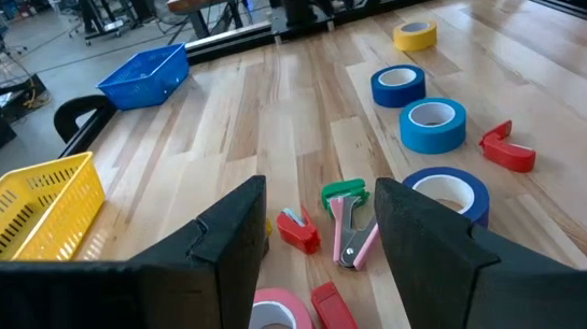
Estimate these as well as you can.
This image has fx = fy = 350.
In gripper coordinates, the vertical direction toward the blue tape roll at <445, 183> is down.
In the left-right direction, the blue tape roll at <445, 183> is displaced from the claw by 11 cm to the right.
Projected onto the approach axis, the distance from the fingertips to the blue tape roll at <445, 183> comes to 14 cm.
